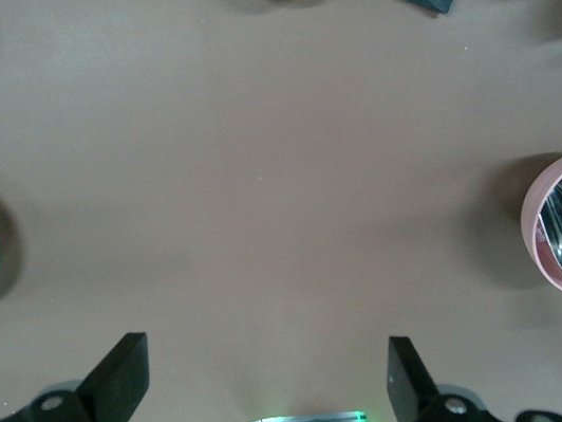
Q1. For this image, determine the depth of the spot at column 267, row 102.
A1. 532 mm

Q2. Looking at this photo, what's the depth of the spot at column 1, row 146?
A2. 569 mm

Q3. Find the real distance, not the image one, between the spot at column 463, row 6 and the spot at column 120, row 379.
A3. 541 mm

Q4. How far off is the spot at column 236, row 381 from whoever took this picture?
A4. 670 mm

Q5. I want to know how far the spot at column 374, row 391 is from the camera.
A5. 664 mm

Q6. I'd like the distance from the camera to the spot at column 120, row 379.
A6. 132 mm

